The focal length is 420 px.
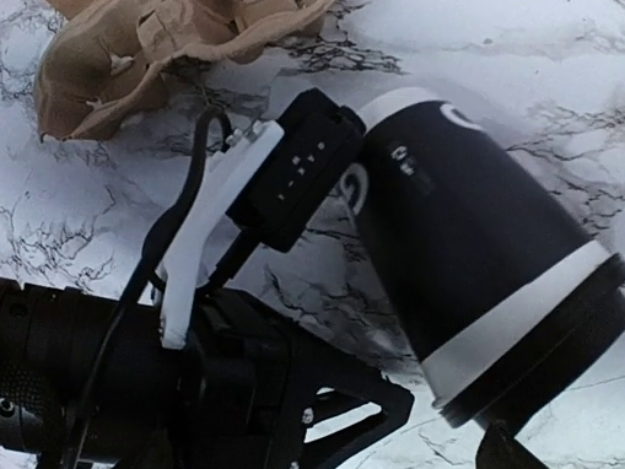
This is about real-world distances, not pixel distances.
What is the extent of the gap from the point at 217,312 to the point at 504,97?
0.615 feet

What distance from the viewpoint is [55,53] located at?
238mm

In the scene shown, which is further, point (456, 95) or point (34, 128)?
point (34, 128)

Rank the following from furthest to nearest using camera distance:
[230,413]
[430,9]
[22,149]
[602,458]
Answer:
1. [22,149]
2. [430,9]
3. [602,458]
4. [230,413]

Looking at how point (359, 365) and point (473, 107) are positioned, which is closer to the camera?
point (359, 365)

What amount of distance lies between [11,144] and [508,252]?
0.364 m

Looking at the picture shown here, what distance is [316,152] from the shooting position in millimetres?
130

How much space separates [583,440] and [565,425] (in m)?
0.015

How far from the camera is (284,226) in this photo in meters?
0.130

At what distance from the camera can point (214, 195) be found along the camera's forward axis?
118 millimetres

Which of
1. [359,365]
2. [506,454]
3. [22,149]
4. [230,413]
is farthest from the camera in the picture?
[22,149]

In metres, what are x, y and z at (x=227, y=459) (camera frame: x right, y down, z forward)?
(-0.023, 0.060, 0.100)

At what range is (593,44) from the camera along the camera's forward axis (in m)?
0.203

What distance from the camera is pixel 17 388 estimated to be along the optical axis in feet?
0.298

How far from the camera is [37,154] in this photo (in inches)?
10.93

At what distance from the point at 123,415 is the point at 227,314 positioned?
45mm

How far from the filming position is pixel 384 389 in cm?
15.1

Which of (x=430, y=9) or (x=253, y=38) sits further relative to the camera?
(x=430, y=9)

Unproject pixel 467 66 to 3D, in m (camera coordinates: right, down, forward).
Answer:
(0.087, -0.096, 0.218)

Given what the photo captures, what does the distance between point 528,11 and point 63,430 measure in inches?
12.01

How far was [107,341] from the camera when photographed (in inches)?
4.18

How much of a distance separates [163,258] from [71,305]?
0.108 ft

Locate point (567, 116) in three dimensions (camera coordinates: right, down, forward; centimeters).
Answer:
(14.2, -6.7, 20.1)
